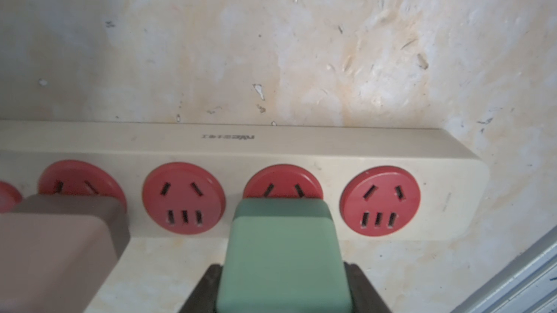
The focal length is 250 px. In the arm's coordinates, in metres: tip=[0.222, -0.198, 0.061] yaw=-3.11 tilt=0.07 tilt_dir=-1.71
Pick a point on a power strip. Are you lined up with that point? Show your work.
Power strip: pixel (296, 147)
Spot straight below the gripper: (274, 183)
Error right in the image ≈ 0.009 m
Error up in the image ≈ 0.034 m
Image right, in the arm's axes = (cos(yaw), sin(yaw)) = (cos(-3.11), sin(-3.11)) = (-1.000, -0.032)
Image up, in the arm's axes = (-sin(yaw), cos(yaw)) = (0.032, -1.000)
Move = error right × image right + error up × image up = 0.009 × (-1.000, -0.032) + 0.034 × (0.032, -1.000) = (-0.008, -0.034) m
Goal = tip + move = (0.222, -0.198) + (-0.008, -0.034) = (0.214, -0.232) m
Length of the move = √((-0.008)² + (-0.034)²) = 0.035 m
Lined up (within 0.02 m)? 0.035 ≥ 0.02, so no
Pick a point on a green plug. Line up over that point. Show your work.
Green plug: pixel (283, 252)
Spot straight below the gripper: (274, 183)
Error right in the image ≈ 0.003 m
Error up in the image ≈ 0.016 m, after correcting for the viewing angle (in raw pixels, the point is below the landing spot)
Image right, in the arm's axes = (cos(yaw), sin(yaw)) = (cos(-3.11), sin(-3.11)) = (-1.000, -0.032)
Image up, in the arm's axes = (-sin(yaw), cos(yaw)) = (0.032, -1.000)
Move = error right × image right + error up × image up = 0.003 × (-1.000, -0.032) + 0.016 × (0.032, -1.000) = (-0.002, -0.016) m
Goal = tip + move = (0.222, -0.198) + (-0.002, -0.016) = (0.220, -0.214) m
Length of the move = √((-0.002)² + (-0.016)²) = 0.016 m
Already lined up (within 0.02 m)? 0.016 < 0.02, so yes
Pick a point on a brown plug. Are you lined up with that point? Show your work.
Brown plug: pixel (36, 248)
Spot straight below the gripper: (274, 183)
Error right in the image ≈ -0.083 m
Error up in the image ≈ 0.016 m, after correcting for the viewing angle (in raw pixels, the point is below the landing spot)
Image right, in the arm's axes = (cos(yaw), sin(yaw)) = (cos(-3.11), sin(-3.11)) = (-1.000, -0.032)
Image up, in the arm's axes = (-sin(yaw), cos(yaw)) = (0.032, -1.000)
Move = error right × image right + error up × image up = -0.083 × (-1.000, -0.032) + 0.016 × (0.032, -1.000) = (0.084, -0.013) m
Goal = tip + move = (0.222, -0.198) + (0.084, -0.013) = (0.306, -0.211) m
Length of the move = √(0.084² + (-0.013)²) = 0.085 m
Lined up (within 0.02 m)? 0.085 ≥ 0.02, so no
